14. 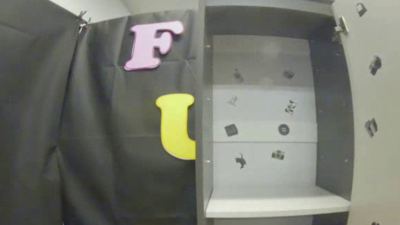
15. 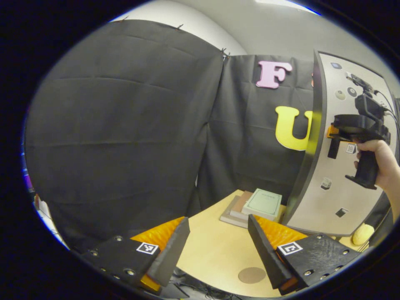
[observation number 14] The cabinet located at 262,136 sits 73.7 centimetres from the camera.
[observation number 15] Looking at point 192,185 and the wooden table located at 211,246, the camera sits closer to the wooden table located at 211,246.
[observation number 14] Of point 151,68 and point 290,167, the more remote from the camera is point 151,68.
